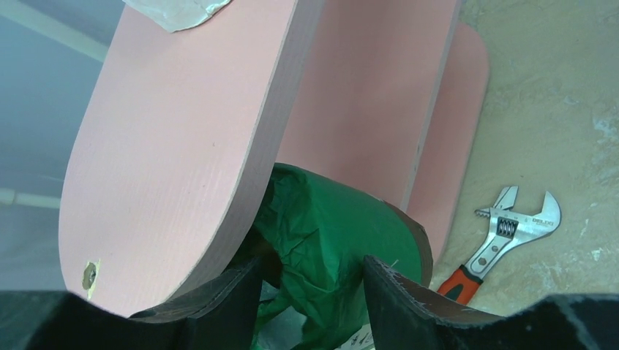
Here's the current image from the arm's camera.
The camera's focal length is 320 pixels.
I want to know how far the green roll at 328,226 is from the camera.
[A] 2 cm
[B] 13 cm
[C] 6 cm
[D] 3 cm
B
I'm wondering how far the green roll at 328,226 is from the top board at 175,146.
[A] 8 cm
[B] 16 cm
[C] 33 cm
A
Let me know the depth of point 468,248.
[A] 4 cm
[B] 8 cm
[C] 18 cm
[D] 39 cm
D
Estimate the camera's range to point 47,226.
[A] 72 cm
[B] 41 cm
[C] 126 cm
A
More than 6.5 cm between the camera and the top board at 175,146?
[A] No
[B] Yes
B
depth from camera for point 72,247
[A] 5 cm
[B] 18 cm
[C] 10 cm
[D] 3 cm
B
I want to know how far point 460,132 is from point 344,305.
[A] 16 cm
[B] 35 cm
B
